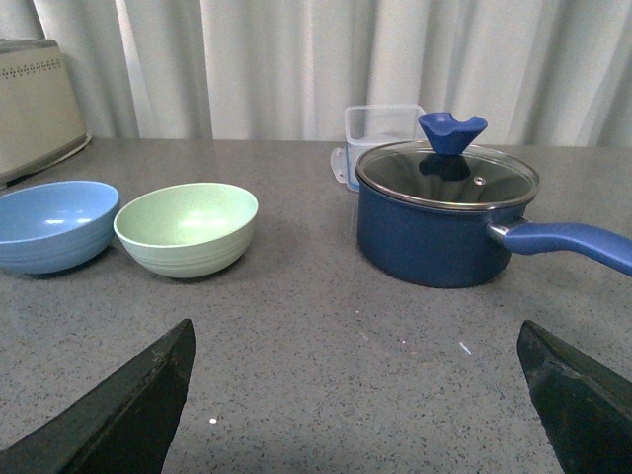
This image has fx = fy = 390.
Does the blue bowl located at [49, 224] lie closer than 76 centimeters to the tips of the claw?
yes
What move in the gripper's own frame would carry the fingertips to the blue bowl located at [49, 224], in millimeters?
left 301 millimeters, down 128 millimeters, forward 302 millimeters
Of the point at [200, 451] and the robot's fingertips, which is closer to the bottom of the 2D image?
the point at [200, 451]
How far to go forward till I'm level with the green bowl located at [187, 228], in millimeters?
297 millimeters
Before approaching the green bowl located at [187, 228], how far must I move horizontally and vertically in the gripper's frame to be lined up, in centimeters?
left 14.8 centimeters, down 13.0 centimeters
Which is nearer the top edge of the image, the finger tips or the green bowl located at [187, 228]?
the green bowl located at [187, 228]
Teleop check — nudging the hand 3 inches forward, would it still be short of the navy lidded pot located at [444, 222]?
yes
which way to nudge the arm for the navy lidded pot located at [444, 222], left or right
right
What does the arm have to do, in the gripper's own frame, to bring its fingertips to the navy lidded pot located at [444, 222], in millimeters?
right 95 millimeters, down 76 millimeters, forward 208 millimeters
